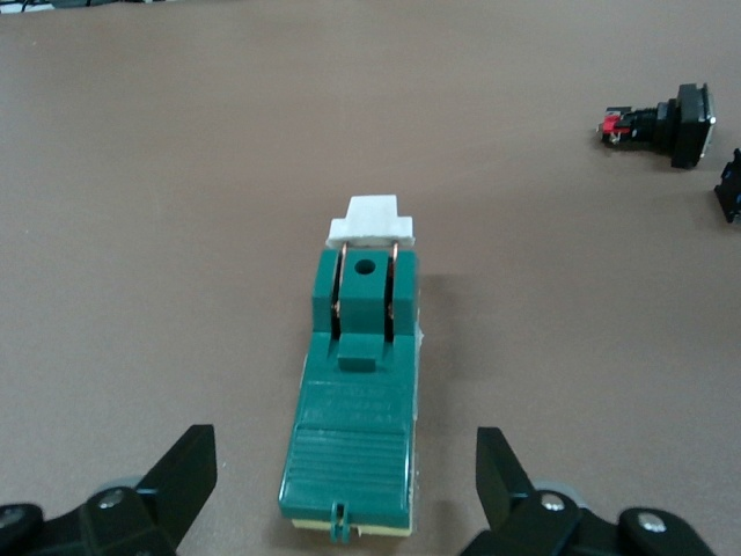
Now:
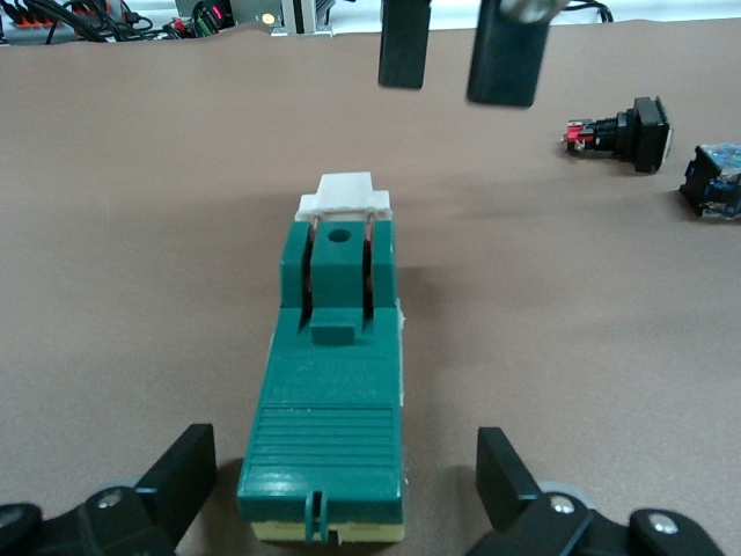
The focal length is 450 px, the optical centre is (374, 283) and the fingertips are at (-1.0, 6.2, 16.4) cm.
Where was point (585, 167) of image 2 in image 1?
[619, 161]
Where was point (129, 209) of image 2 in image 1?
[176, 205]
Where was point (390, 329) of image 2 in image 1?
[408, 357]
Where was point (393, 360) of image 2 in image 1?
[407, 388]
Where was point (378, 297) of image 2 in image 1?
[398, 324]
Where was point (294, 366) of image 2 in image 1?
[323, 390]
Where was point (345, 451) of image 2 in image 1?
[363, 470]
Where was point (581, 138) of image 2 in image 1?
[617, 130]
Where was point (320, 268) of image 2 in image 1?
[346, 300]
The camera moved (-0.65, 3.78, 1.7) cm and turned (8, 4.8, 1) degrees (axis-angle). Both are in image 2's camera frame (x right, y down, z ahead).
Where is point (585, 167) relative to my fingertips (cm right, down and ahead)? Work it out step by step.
In image 1: (619, 161)
Lens distortion: small
Without the rotation = (619, 161) rotated by (-8, -4.8, -1) degrees = (565, 226)
Parallax in y = 226 − 167 = 59 px
Pixels from centre = 226 − 283 = -57 px
Depth = (focal length × move down − pixels from centre × move ahead) ÷ parallax = (450 × 3.78 − (-57) × 1.7) ÷ 59 = (1701 − (-96.9)) ÷ 59 = 1797.9 ÷ 59 = 30.5 cm
Right of the camera = (x − centre x) × depth ÷ focal length = (585 − 374) × 30.5 ÷ 450 = 14.3 cm
Down from the camera = (y − centre y) × depth ÷ focal length = (167 − 283) × 30.5 ÷ 450 = -7.9 cm
Offset = (right, down, depth) − fingertips = (14.3, -7.9, 30.5) − (-1.0, 6.2, 16.4) = (15.3, -14.1, 14.1) cm
Would the fingertips close on that exact spot? no
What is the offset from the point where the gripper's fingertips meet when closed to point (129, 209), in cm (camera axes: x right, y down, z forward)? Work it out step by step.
In image 1: (176, 205)
Lens distortion: small
Without the rotation = (176, 205) rotated by (-8, -4.8, -1) degrees = (132, 271)
Parallax in y = 271 − 209 = 62 px
Pixels from centre = 271 − 283 = -12 px
Depth = (focal length × move down − pixels from centre × move ahead) ÷ parallax = (450 × 3.78 − (-12) × 1.7) ÷ 62 = (1701 − (-20.4)) ÷ 62 = 1721.4 ÷ 62 = 27.8 cm
Right of the camera = (x − centre x) × depth ÷ focal length = (129 − 374) × 27.8 ÷ 450 = -15.1 cm
Down from the camera = (y − centre y) × depth ÷ focal length = (209 − 283) × 27.8 ÷ 450 = -4.6 cm
Offset = (right, down, depth) − fingertips = (-15.1, -4.6, 27.8) − (-1.0, 6.2, 16.4) = (-14.1, -10.8, 11.4) cm
Would the fingertips close on that exact spot? no
